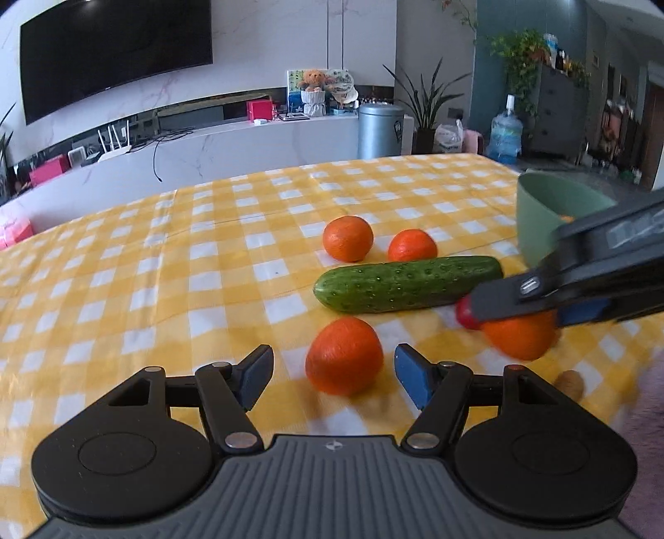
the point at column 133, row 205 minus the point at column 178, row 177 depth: -99.3 centimetres.
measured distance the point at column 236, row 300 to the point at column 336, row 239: 10.4 centimetres.
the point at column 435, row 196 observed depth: 43.7 centimetres.
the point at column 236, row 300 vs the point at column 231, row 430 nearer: The point at column 231, row 430.
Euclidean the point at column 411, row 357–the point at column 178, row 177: 164.7 centimetres.
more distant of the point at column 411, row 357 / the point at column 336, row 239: The point at column 336, row 239.
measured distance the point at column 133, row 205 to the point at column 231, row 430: 50.7 centimetres.
